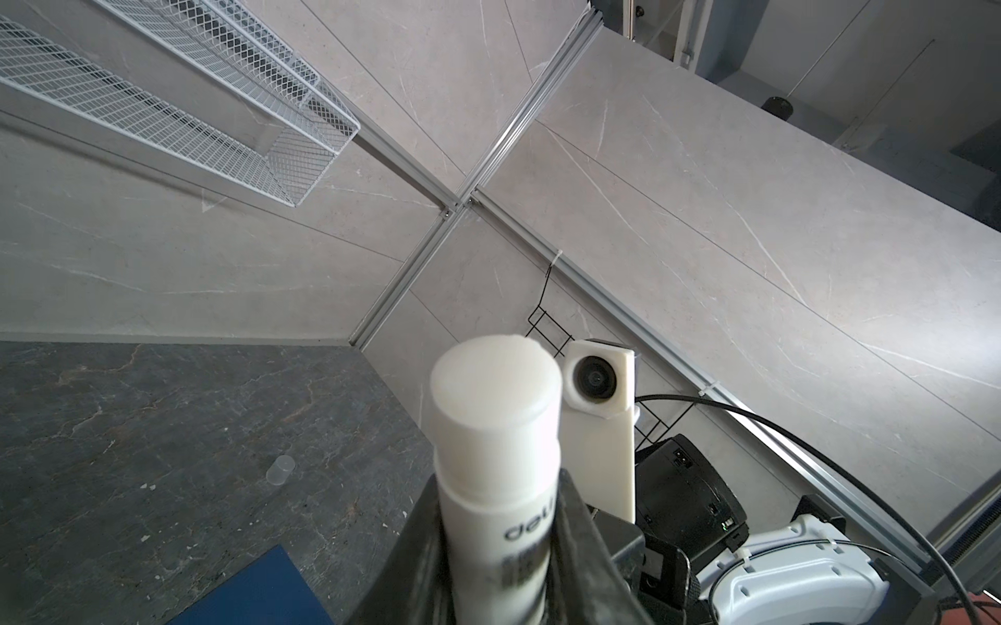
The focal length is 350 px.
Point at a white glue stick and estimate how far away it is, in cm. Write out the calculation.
Pixel: (495, 378)
Opposite edges: (437, 479), (557, 481)
Apparent size = √((557 - 437)² + (481 - 479)²) = 120 px
True size ≈ 2.2 cm
Depth = focal length · true size / apparent size = 350 · 2.2 / 120 = 6.4 cm
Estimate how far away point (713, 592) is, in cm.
25.3
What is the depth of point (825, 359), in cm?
60.6
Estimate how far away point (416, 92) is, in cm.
61.4
